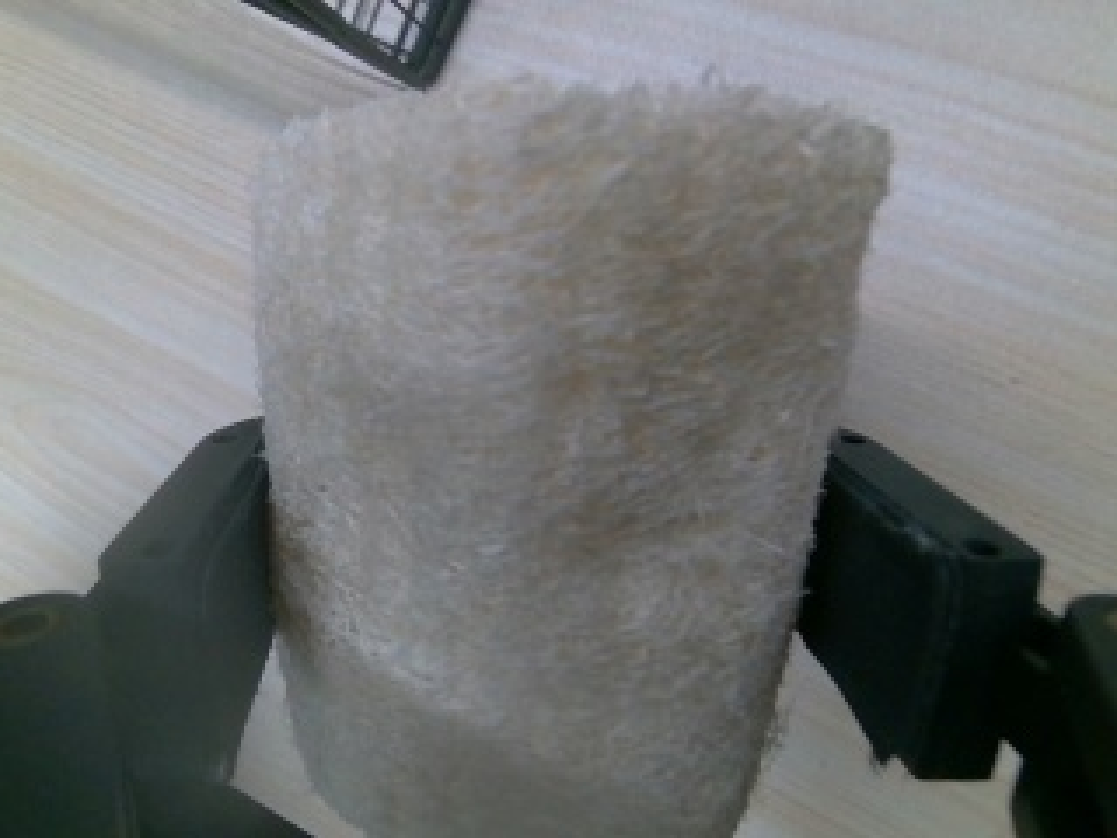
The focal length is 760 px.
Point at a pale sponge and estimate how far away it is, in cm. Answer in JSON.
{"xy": [560, 256], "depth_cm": 5.6}
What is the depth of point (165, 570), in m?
0.068
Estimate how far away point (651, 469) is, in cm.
6.3
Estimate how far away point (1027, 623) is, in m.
0.067
